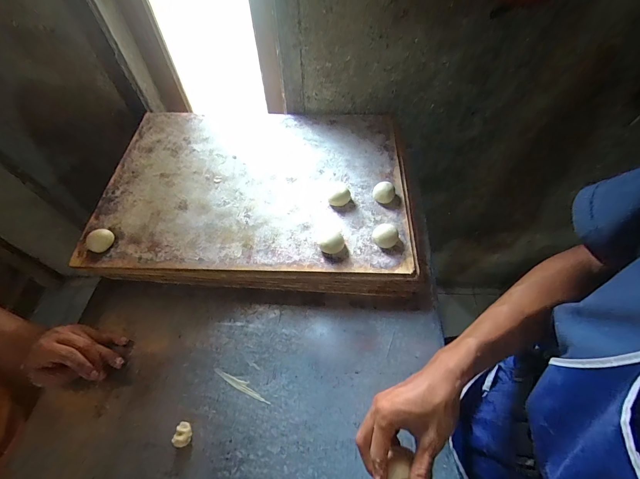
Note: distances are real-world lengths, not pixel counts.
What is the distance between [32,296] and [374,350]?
173.0cm

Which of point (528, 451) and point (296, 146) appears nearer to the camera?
point (528, 451)

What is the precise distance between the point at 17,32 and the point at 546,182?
1.445m

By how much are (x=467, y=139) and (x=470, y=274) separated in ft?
2.850

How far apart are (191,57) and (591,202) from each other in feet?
3.000

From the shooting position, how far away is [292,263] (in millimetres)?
512

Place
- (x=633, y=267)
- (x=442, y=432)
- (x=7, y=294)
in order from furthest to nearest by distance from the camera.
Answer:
(x=7, y=294) > (x=442, y=432) > (x=633, y=267)

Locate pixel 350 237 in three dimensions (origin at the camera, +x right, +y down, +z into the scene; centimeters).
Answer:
(5.5, -0.4, 53.9)

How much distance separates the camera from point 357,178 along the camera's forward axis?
24.15 inches

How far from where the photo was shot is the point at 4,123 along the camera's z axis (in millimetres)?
845

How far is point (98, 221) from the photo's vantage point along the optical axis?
569mm

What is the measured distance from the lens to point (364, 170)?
0.624 m

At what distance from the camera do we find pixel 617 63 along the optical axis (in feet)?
2.139

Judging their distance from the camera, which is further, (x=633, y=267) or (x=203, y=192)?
(x=203, y=192)

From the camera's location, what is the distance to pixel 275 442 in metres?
0.420

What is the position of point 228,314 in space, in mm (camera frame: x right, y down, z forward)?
(-158, 130, 520)

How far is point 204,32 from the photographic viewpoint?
0.750 metres

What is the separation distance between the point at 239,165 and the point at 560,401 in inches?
24.58

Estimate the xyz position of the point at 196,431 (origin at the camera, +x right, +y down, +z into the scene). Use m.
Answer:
(-0.178, 0.277, 0.430)

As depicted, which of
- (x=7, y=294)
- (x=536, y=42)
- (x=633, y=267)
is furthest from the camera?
(x=7, y=294)

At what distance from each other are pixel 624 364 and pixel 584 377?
0.039 m

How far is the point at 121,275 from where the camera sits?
53.1 cm

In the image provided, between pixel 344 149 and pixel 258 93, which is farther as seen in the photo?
pixel 258 93
